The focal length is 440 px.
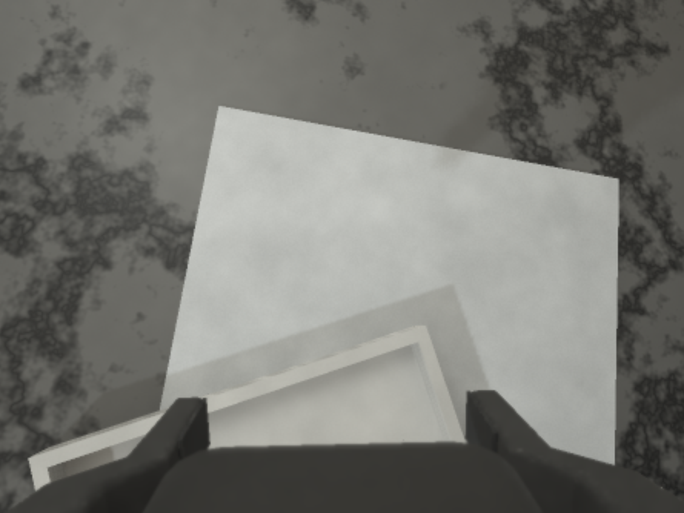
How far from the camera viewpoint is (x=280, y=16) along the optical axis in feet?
0.793

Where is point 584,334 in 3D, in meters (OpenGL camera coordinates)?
(0.128, -0.041, -0.236)

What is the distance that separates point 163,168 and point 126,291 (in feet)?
0.209

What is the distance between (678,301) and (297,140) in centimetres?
22.8

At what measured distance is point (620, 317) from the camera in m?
0.242

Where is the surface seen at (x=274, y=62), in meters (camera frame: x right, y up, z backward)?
(-0.037, 0.106, -0.237)

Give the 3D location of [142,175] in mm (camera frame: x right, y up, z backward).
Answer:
(-100, 40, -216)

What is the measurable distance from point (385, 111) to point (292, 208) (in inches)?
2.98

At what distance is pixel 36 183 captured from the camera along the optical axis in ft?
0.680

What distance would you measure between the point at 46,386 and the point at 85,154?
0.366 ft

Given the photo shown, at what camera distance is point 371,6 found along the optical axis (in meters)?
0.251

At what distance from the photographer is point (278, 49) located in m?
0.238

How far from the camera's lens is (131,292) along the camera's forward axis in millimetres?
206

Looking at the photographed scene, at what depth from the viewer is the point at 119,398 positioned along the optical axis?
197 millimetres

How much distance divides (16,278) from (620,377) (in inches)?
12.04

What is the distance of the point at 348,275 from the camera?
222mm

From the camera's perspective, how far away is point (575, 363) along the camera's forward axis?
0.762 feet
